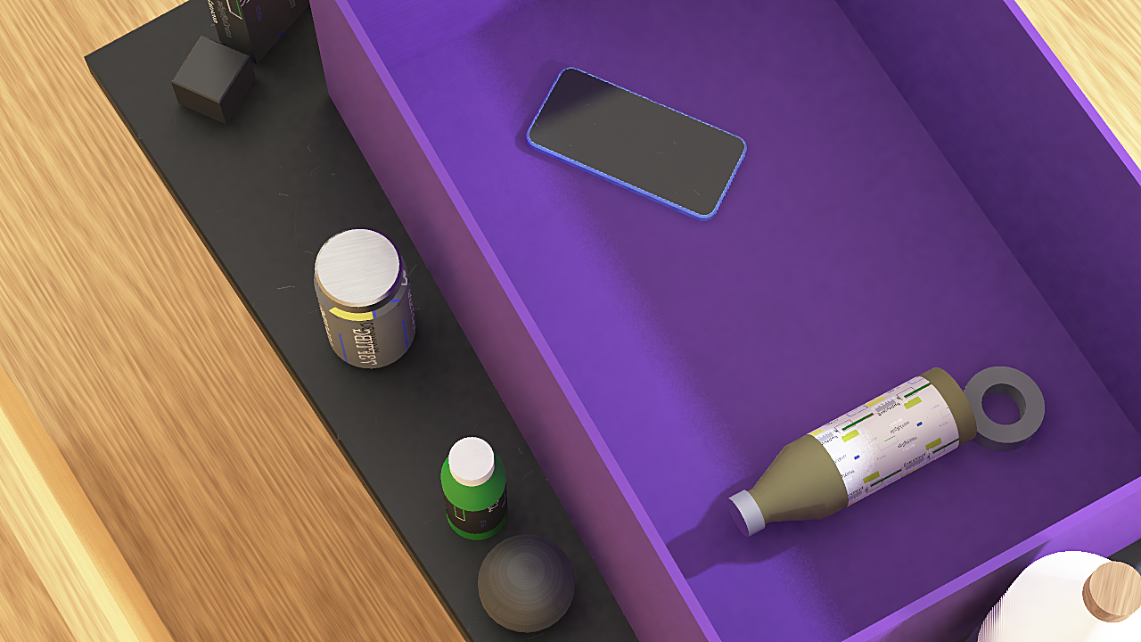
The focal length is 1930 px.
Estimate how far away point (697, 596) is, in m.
1.354
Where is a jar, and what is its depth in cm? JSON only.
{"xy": [365, 298], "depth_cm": 131.9}
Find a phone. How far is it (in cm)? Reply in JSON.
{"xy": [636, 144], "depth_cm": 148.5}
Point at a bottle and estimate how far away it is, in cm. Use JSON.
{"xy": [474, 489], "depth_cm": 128.7}
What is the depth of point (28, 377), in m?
2.107
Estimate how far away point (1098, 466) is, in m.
1.395
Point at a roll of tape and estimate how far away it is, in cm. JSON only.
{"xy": [1018, 392], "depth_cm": 140.0}
